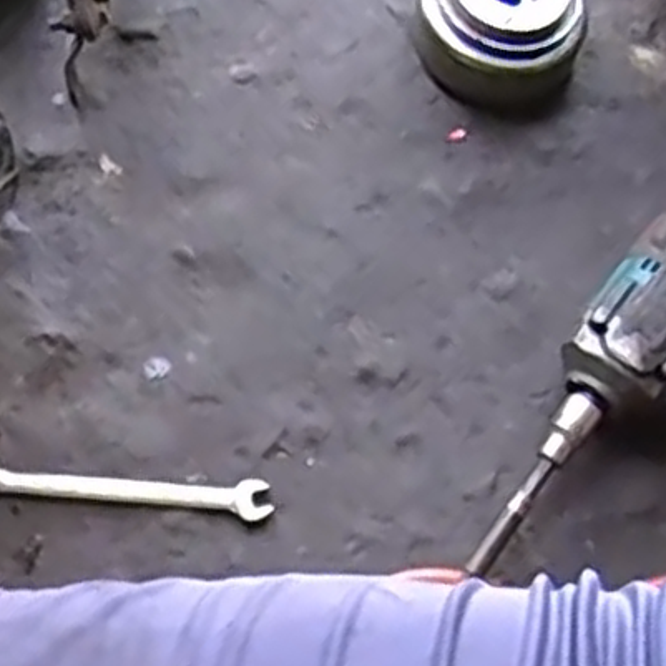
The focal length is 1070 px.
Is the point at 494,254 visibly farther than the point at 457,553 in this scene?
Yes

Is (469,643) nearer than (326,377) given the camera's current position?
Yes

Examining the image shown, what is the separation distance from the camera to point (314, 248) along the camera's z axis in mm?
642

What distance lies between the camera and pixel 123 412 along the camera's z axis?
60.1cm

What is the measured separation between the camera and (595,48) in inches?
27.80

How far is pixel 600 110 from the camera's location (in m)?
0.692

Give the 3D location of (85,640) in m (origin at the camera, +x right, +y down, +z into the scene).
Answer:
(-0.063, 0.077, 0.278)

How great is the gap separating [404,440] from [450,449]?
1.04 inches

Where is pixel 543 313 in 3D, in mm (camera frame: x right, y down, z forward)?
(125, -13, 638)

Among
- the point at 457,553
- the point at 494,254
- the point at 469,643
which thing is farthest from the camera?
the point at 494,254

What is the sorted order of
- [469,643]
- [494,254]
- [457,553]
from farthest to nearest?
[494,254] > [457,553] > [469,643]

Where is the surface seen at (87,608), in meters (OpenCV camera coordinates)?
(-0.065, 0.072, 0.289)

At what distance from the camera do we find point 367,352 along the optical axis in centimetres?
62.2

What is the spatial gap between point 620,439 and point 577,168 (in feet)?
0.569

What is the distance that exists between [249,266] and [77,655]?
0.381m

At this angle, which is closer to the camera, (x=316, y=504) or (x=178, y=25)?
(x=316, y=504)

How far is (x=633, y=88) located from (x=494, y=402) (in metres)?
0.242

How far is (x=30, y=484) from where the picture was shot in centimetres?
57.5

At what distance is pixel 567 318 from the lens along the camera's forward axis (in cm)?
63.5

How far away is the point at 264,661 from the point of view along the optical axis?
11.04 inches

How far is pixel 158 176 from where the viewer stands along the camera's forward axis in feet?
2.158

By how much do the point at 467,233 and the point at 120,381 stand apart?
0.225 m

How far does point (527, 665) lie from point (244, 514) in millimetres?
318
